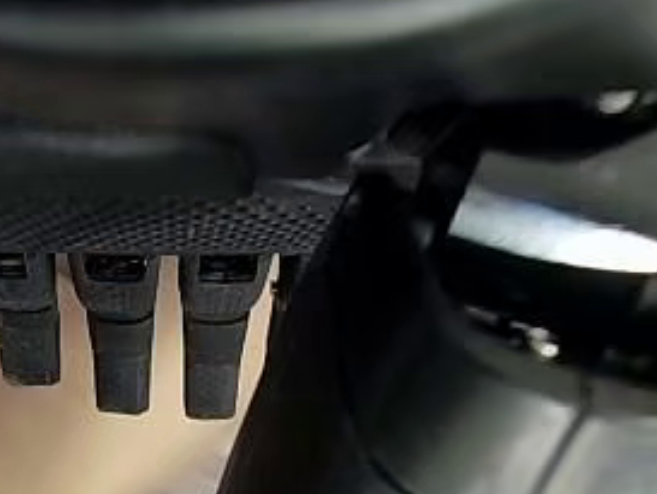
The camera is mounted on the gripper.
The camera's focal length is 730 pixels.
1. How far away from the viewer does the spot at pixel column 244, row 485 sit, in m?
Around 0.063m.
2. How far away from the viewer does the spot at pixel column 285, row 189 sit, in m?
Around 0.080m.
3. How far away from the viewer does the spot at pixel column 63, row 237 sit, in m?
Around 0.108m.
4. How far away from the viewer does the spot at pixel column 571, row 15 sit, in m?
Around 0.050m.
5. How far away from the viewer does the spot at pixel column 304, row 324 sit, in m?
Around 0.062m.
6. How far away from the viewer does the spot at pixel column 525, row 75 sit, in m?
Around 0.054m.
